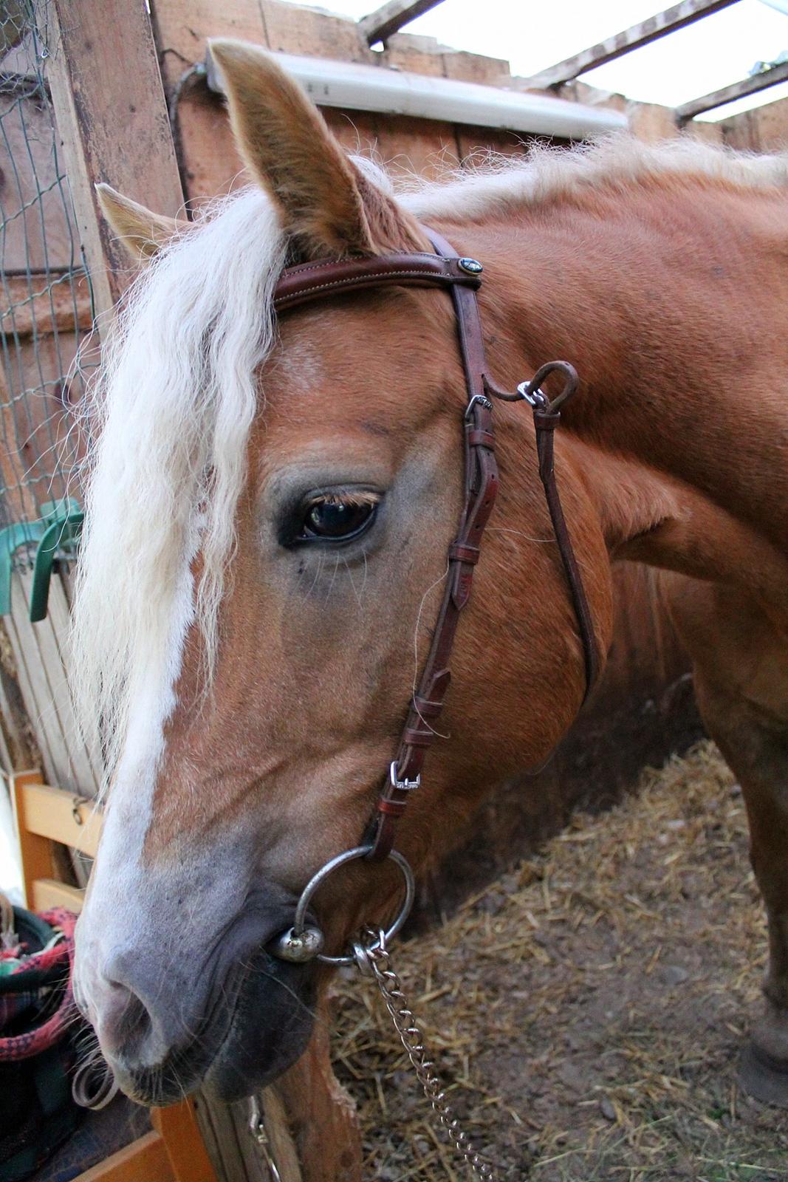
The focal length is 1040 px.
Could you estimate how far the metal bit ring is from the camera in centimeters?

About 60.5 cm.

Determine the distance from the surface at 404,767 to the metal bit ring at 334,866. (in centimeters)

About 7.0 cm.

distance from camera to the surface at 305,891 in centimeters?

About 59.9 cm.

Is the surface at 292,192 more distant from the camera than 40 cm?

Yes.

